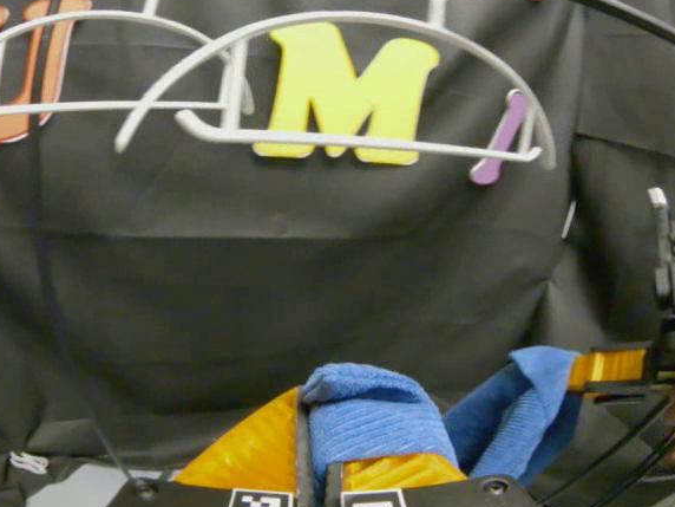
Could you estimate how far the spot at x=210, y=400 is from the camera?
34.2 inches.

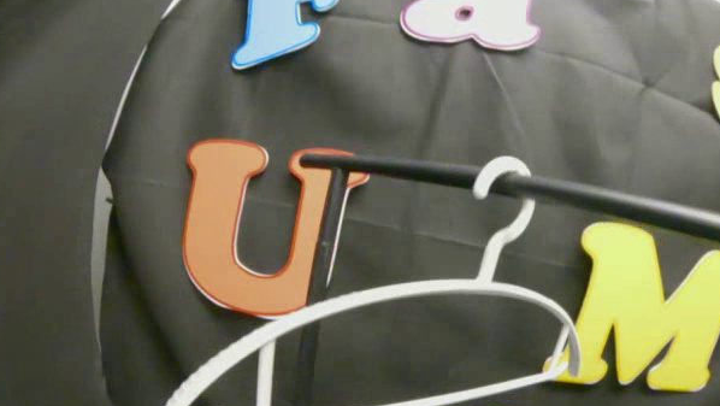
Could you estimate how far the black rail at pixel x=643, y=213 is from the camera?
6.3 inches.

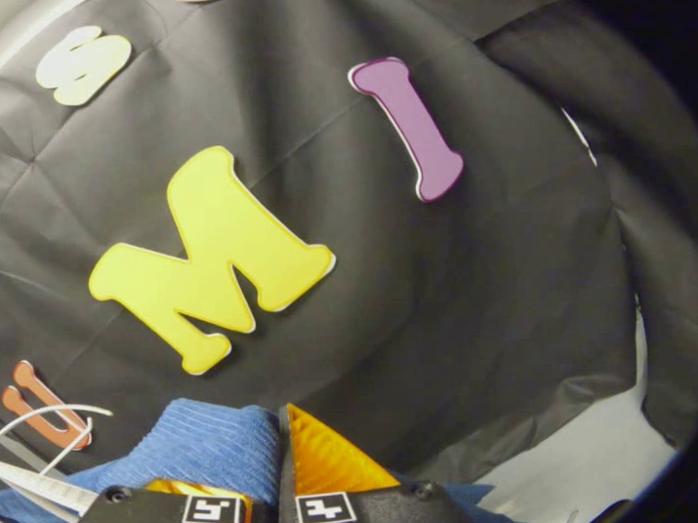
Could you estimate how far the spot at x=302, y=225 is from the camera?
18.5 inches.

